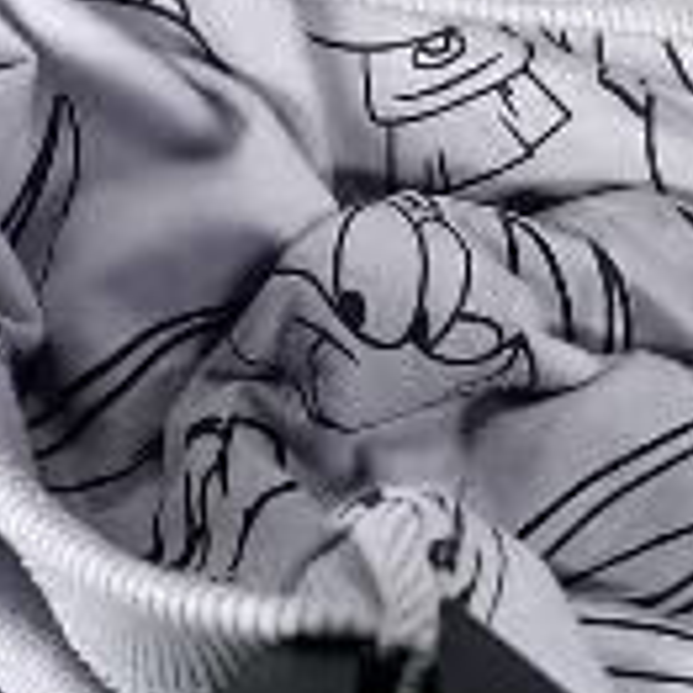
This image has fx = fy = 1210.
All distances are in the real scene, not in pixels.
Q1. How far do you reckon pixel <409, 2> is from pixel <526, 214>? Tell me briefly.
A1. It's about 6.0 centimeters.

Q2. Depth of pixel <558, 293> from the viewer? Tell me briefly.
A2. That's 29.1 centimeters.

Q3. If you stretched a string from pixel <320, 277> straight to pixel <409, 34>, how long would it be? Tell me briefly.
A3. ~6.3 centimeters

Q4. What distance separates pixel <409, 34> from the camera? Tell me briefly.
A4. Pixel <409, 34> sits about 29.9 centimeters away.

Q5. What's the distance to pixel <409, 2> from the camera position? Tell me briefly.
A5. 28.4 centimeters from the camera.

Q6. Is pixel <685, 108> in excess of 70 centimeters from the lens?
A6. No

